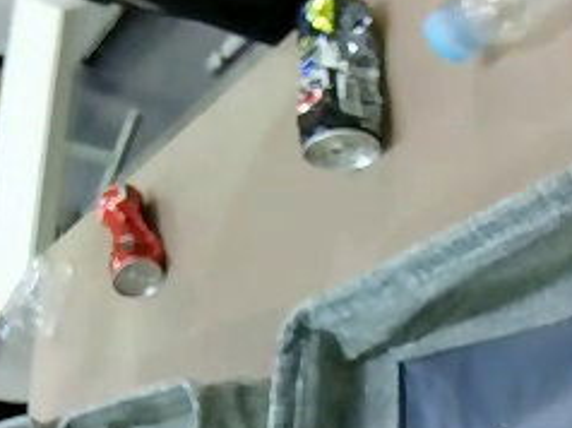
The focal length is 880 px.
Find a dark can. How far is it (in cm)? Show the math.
Location: (340, 37)
Edges: (299, 81), (380, 81)
Span in the image = 380 - 299 = 81 px
Actual span ≈ 5.5 cm
Depth = focal length · actual span / span in the image = 880 · 5.5 / 81 = 59.8 cm
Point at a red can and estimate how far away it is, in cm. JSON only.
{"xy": [135, 241], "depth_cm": 87.0}
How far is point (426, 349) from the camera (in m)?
0.473
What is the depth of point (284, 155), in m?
0.679
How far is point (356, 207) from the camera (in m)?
0.581
